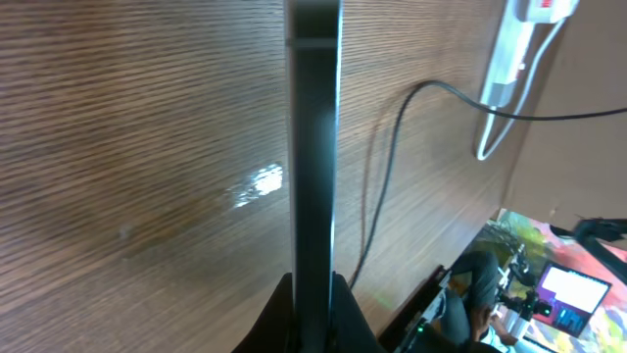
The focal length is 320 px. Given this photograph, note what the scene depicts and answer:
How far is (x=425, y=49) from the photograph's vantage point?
26.3 centimetres

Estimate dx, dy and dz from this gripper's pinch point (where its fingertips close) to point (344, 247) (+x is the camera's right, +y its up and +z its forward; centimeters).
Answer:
(2.8, -2.9, 18.9)

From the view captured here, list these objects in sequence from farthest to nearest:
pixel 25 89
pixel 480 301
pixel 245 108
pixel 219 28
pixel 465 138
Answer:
pixel 480 301
pixel 465 138
pixel 245 108
pixel 219 28
pixel 25 89

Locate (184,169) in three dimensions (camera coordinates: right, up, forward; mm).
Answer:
(-59, 4, 145)

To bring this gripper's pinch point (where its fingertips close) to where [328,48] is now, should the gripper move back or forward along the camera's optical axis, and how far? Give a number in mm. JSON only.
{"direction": "back", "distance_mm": 45}

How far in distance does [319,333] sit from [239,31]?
4.97 inches

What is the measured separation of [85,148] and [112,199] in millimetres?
23

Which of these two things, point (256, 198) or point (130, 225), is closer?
point (130, 225)

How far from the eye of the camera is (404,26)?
229 mm

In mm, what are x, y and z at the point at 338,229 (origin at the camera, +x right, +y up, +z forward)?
(20, -43, 265)

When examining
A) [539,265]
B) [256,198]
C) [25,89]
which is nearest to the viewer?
[25,89]

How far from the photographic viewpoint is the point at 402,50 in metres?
0.24

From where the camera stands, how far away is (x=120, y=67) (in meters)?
0.11

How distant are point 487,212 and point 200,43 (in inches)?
30.41

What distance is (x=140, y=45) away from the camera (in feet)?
0.38

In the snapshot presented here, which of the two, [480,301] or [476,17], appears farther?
[480,301]

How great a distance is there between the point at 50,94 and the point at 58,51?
14 mm

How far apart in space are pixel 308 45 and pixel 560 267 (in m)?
2.61

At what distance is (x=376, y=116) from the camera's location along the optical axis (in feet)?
0.81

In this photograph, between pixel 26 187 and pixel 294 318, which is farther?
pixel 26 187

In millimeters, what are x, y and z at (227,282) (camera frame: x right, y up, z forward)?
(-52, -63, 191)

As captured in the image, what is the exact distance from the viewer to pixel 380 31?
0.21 m

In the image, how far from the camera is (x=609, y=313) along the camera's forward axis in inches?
79.59

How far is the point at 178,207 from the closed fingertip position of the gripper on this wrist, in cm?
8.5

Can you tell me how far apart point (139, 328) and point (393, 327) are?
42.6 cm

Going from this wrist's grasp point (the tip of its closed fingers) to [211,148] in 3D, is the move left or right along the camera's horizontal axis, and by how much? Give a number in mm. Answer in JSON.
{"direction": "left", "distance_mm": 48}

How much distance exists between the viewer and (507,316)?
6.012 ft
